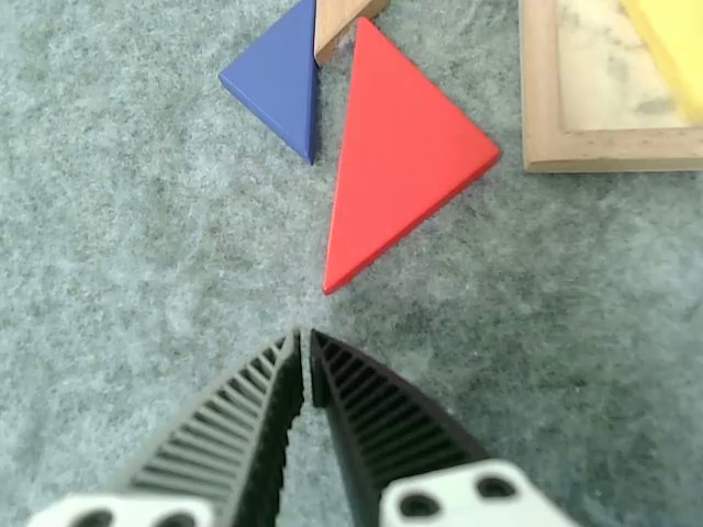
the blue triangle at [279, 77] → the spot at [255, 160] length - 1 in
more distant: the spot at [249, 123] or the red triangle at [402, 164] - The spot at [249, 123]
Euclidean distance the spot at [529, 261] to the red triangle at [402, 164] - 2 in
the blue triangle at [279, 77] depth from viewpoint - 7 in
